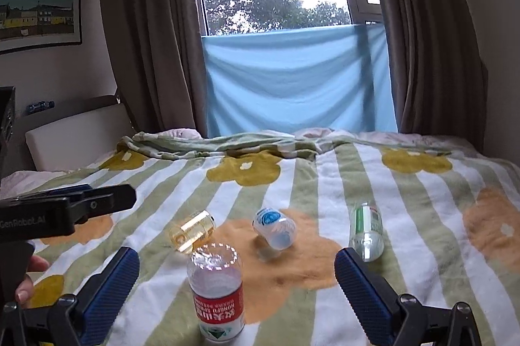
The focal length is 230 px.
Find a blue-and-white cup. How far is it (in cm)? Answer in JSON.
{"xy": [275, 229], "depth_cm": 38.8}
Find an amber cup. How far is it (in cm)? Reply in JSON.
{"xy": [193, 230], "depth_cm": 42.2}
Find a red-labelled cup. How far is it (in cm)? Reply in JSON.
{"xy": [216, 295], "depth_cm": 22.9}
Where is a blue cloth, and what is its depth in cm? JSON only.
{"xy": [300, 80], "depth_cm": 113.9}
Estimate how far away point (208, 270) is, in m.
0.231
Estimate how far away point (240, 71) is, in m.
1.208
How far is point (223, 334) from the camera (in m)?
0.248
